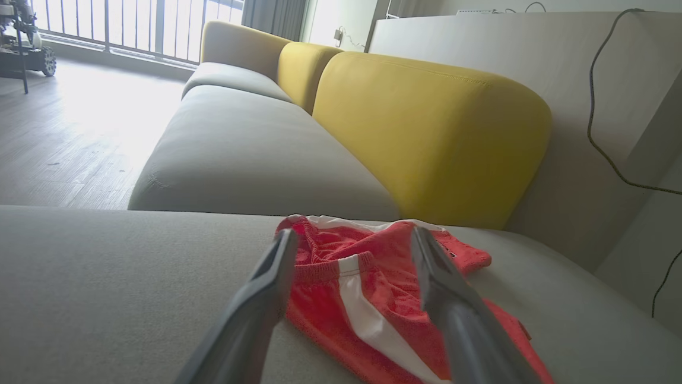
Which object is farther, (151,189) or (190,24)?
(190,24)

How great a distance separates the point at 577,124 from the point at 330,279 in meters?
0.725

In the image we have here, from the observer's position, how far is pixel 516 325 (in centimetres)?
28.5

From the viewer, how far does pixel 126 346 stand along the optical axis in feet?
0.665

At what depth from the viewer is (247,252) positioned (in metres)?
0.327

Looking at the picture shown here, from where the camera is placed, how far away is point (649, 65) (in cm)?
53.8

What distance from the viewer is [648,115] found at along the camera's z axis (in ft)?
1.761

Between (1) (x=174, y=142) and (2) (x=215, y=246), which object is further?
(1) (x=174, y=142)

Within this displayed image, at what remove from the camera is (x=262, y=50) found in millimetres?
2118

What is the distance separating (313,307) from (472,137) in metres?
0.535

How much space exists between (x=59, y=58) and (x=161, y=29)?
809 mm

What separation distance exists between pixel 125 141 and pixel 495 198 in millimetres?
1504

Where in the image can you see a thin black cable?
(592, 104)

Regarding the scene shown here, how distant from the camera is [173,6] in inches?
97.46

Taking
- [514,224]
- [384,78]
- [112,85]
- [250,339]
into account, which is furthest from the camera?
[112,85]

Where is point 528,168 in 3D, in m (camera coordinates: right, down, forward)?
(0.457, -0.058, 0.690)

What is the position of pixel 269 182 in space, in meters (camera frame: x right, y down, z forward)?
(-0.145, -0.019, 0.589)

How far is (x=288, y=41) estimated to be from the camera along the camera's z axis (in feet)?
6.985
